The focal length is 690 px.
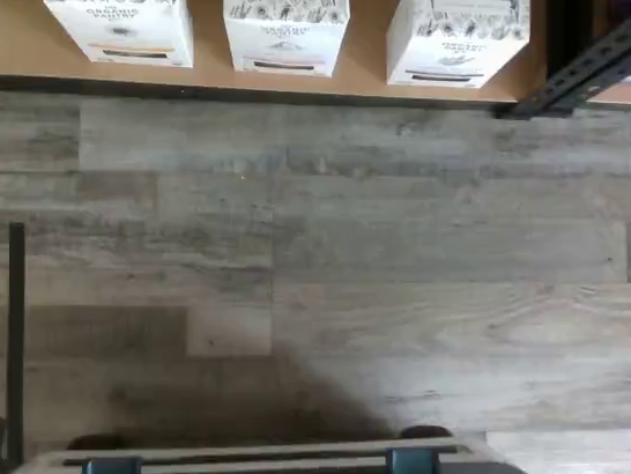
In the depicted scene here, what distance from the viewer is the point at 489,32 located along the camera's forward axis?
2.274ft

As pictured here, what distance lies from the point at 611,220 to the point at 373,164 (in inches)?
13.37

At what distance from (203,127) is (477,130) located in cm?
37.0

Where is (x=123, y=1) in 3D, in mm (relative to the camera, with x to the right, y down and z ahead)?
(-183, -224, 676)

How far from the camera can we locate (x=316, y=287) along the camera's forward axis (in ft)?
3.008

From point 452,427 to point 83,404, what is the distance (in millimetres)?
473

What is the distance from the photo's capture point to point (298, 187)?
925 millimetres

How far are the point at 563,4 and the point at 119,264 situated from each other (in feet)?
2.142

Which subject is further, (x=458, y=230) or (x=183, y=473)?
(x=458, y=230)

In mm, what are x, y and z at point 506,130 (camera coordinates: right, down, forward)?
(263, -147, 949)

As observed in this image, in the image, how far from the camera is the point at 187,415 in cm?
89.7

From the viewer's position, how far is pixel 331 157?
0.931 m

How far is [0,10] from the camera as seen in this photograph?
33.46 inches

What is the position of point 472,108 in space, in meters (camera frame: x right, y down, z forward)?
(0.213, -0.175, 0.937)

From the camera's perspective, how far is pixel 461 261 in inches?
36.70

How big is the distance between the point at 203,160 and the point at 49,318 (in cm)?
27.7

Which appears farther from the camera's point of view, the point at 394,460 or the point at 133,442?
the point at 133,442

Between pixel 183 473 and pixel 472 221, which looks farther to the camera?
pixel 472 221

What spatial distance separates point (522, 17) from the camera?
0.695m

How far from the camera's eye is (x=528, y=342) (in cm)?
93.2

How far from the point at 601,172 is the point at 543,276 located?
16.7 centimetres
